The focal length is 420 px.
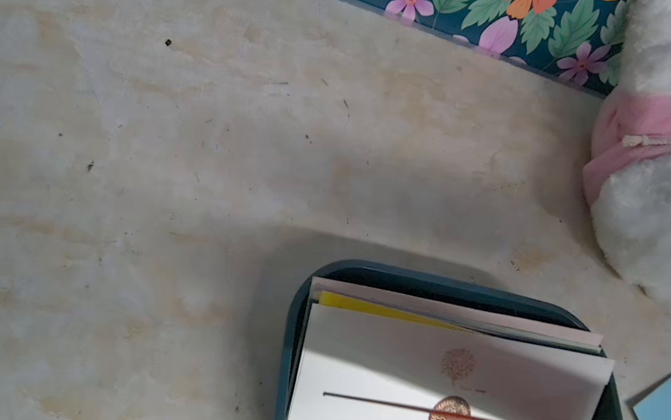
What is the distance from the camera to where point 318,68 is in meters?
0.452

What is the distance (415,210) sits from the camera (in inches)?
15.82

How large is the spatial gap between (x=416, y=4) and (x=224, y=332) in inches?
16.58

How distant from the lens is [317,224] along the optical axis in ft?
1.177

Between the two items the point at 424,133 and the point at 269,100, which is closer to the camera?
the point at 269,100

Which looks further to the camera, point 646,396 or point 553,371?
point 646,396

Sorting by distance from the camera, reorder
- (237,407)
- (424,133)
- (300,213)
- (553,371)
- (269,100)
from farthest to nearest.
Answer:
(424,133)
(269,100)
(300,213)
(237,407)
(553,371)

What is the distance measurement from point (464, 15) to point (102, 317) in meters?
0.495

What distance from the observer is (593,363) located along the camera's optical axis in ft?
0.793

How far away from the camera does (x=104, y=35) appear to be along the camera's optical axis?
384mm

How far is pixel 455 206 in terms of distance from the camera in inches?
16.55

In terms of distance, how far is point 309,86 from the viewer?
436 mm

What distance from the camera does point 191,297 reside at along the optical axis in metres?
0.292

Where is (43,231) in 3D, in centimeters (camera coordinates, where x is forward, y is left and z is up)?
(28.3, 20.6, -1.5)

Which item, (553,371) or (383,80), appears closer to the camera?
(553,371)

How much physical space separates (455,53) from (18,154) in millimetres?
465

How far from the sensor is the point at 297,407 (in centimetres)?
22.2

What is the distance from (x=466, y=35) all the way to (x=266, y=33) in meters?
0.252

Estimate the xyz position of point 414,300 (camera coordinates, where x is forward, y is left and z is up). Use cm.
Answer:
(24.5, -4.6, -5.2)

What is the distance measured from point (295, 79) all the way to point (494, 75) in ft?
0.848

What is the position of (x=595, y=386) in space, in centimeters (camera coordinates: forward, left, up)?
(24.2, -15.3, -9.9)

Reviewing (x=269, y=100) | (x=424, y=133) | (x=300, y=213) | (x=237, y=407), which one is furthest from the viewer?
(x=424, y=133)

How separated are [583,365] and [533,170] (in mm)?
280
